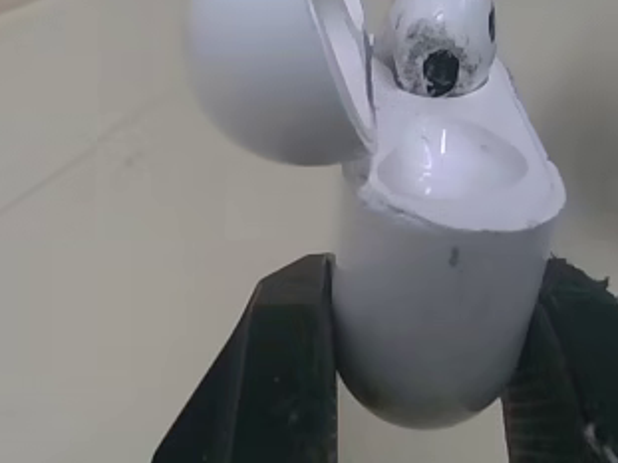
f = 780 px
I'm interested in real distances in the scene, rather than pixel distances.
Between the spot at x=404, y=46 and the spot at x=291, y=332, the distance is 30 mm.
Along the camera's viewing axis, the spot at x=376, y=301 is 72 mm out.
The spot at x=533, y=332 is at a depth of 75 mm.
Measured from the camera, the spot at x=291, y=332 is 71 mm away.
From the lens, the spot at x=303, y=364 is about 67 mm away.
The straight-line distance between the spot at x=497, y=310 and the spot at x=303, y=364 is 18 mm.
Of the spot at x=497, y=310 and the spot at x=68, y=173, the one sitting further away is the spot at x=68, y=173.
